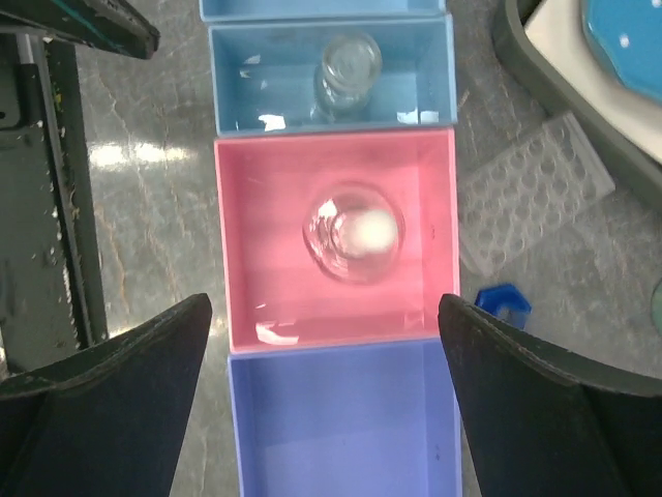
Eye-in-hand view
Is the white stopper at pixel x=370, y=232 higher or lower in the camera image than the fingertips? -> In the camera image, the white stopper at pixel x=370, y=232 appears higher than the fingertips.
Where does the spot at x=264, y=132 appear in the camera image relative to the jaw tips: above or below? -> In the camera image, the spot at x=264, y=132 is above the jaw tips.
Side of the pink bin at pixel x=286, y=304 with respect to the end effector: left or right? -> Horizontally, the pink bin at pixel x=286, y=304 is offset from the gripper to the left.
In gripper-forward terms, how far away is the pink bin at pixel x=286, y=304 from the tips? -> Depth-wise, along the approach, the pink bin at pixel x=286, y=304 lies in front of the fingers by 0.113 m.
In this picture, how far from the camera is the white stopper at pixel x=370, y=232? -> The distance from the camera to the white stopper at pixel x=370, y=232 is 0.245 m.
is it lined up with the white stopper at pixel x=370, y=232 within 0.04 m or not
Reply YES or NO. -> NO
